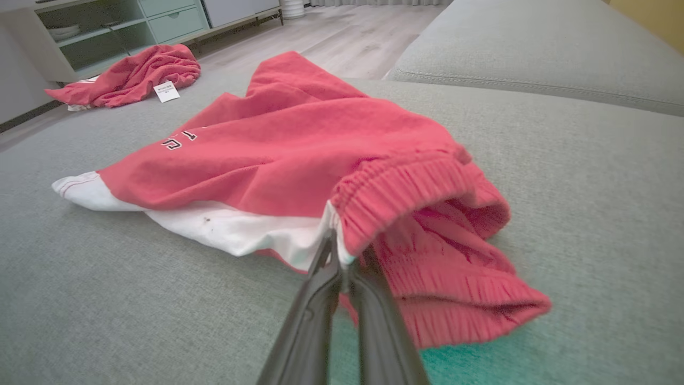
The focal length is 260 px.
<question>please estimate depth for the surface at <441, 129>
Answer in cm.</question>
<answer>Depth: 14.7cm.</answer>
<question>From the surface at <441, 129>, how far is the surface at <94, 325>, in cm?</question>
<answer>Somewhere around 22.7cm.</answer>
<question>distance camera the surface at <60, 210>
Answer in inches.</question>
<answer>8.4in.</answer>
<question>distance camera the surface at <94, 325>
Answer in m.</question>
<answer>0.145m or so.</answer>
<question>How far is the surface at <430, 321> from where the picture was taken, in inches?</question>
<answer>4.2in from the camera.</answer>
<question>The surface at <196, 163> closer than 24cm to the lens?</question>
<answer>yes</answer>
